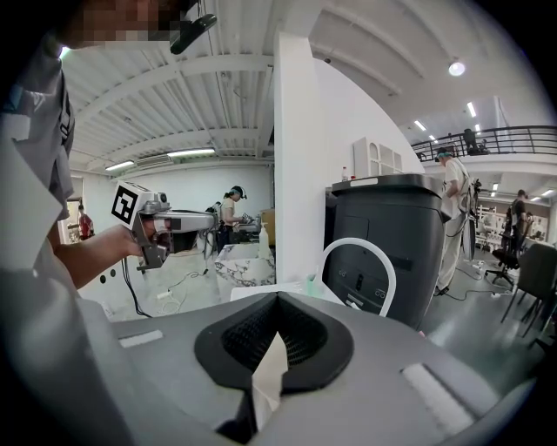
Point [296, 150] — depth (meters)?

0.617 m

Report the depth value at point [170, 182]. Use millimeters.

3296 mm

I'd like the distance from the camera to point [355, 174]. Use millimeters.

1765 mm

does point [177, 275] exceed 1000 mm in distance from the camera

yes

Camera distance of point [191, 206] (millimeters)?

3539 mm

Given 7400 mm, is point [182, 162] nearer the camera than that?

yes

